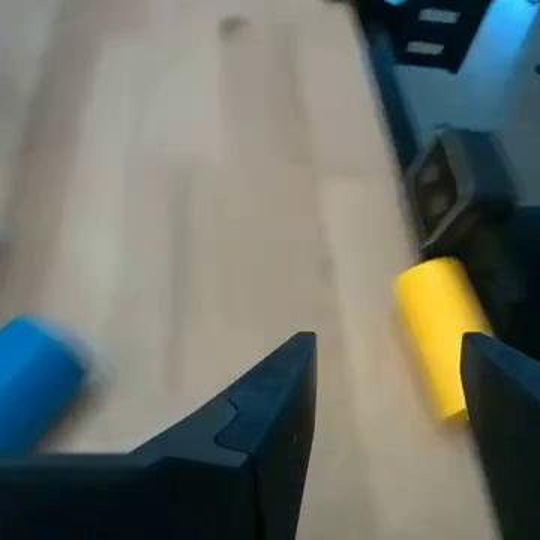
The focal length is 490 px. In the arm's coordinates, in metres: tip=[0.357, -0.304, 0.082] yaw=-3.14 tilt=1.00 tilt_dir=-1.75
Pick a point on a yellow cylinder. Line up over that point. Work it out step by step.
Yellow cylinder: at (434, 330)
Going straight down, the gripper lands at: (307, 458)
Offset right in the picture ≈ 0.043 m
Offset up in the picture ≈ 0.044 m
Picture right, in the arm's axes = (cos(yaw), sin(yaw)) = (cos(-3.14), sin(-3.14)) = (-1.000, -0.002)
Picture up, in the arm's axes = (-sin(yaw), cos(yaw)) = (0.002, -1.000)
Move = offset right × picture right + offset up × picture up = 0.043 × (-1.000, -0.002) + 0.044 × (0.002, -1.000) = (-0.043, -0.044) m
New position = tip + move = (0.357, -0.304) + (-0.043, -0.044) = (0.314, -0.348) m
Length of the move = √((-0.043)² + (-0.044)²) = 0.062 m
Lined up to begin with (within 0.02 m)? 0.062 ≥ 0.02, so no
